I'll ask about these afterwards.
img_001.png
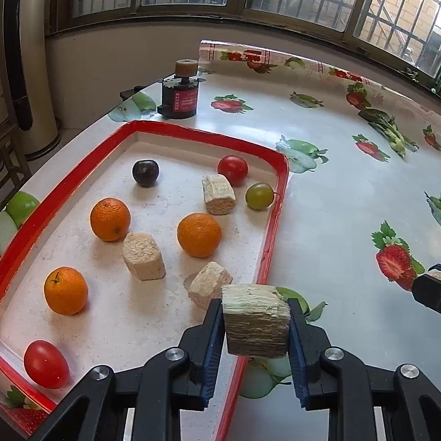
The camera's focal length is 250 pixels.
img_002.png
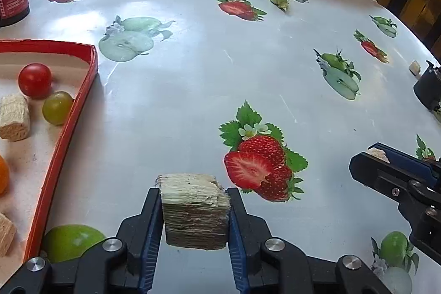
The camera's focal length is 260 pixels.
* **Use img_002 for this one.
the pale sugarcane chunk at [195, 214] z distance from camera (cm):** 9.8
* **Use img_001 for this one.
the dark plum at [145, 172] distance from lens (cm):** 23.1
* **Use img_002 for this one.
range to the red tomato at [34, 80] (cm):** 19.0
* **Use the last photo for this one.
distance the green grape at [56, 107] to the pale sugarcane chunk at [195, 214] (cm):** 14.6
